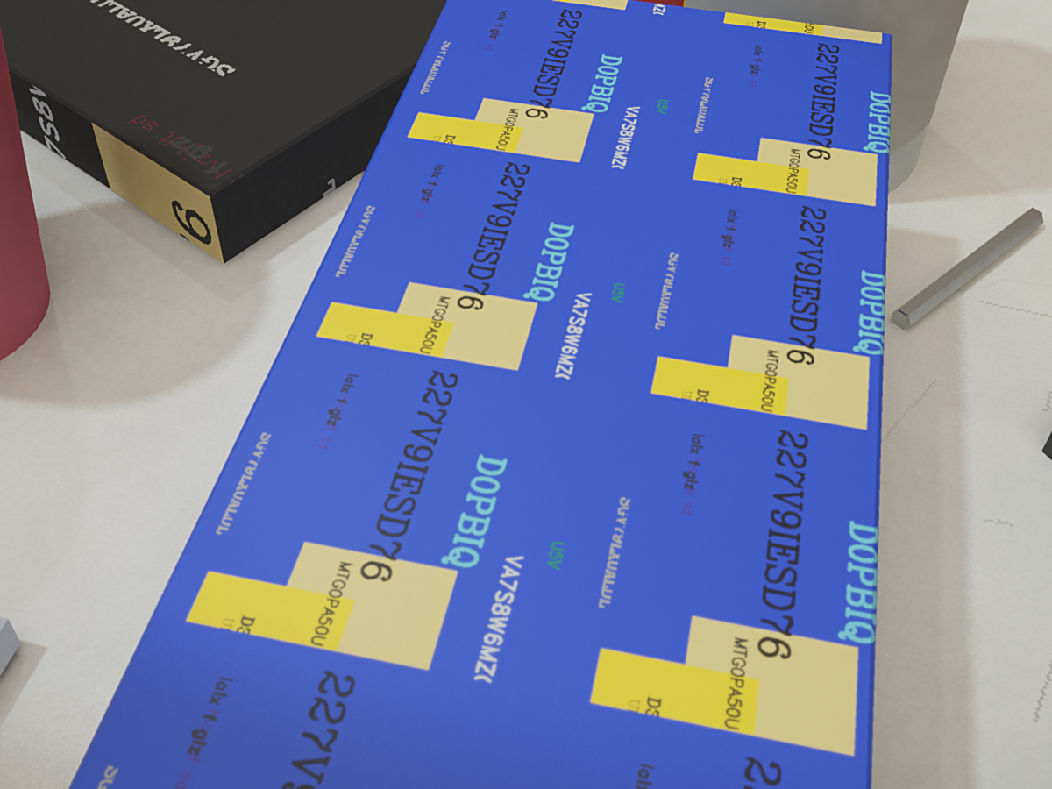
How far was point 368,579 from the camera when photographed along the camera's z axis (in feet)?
0.55

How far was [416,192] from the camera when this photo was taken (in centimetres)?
22.4

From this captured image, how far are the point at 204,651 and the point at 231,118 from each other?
0.17 m

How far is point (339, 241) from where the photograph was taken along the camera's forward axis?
21.5cm

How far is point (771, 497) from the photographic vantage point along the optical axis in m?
0.18

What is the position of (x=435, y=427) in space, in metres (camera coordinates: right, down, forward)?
(-0.014, 0.005, 0.187)

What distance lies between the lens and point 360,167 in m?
0.32

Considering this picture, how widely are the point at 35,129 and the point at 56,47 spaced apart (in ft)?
0.07

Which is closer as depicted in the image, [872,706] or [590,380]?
[872,706]

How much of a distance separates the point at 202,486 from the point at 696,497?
0.382 ft

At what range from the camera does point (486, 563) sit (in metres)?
0.17

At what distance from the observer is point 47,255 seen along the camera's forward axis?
0.30m

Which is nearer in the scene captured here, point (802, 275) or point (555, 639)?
point (555, 639)

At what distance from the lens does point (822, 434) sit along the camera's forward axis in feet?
0.62

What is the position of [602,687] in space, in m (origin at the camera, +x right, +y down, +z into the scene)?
(0.010, 0.037, 0.159)

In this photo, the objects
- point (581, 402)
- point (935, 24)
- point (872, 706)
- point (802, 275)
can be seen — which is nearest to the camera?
point (872, 706)

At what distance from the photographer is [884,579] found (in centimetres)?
24.2

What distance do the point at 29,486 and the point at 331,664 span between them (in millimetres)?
120

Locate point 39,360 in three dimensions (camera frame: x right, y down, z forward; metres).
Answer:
(-0.107, -0.007, 0.276)

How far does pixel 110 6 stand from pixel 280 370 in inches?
7.25

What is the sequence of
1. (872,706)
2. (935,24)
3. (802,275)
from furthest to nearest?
(935,24) > (802,275) > (872,706)

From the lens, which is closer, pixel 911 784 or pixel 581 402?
pixel 581 402
